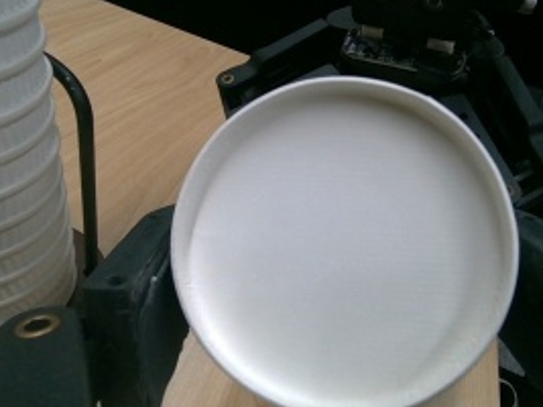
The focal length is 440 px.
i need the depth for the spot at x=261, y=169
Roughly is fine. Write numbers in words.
eight centimetres
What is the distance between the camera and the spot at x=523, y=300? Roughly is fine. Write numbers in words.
eight centimetres
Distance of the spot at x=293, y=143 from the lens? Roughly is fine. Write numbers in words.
eight centimetres
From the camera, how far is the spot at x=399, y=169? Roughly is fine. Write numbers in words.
eight centimetres
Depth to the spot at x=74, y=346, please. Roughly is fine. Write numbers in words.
six centimetres
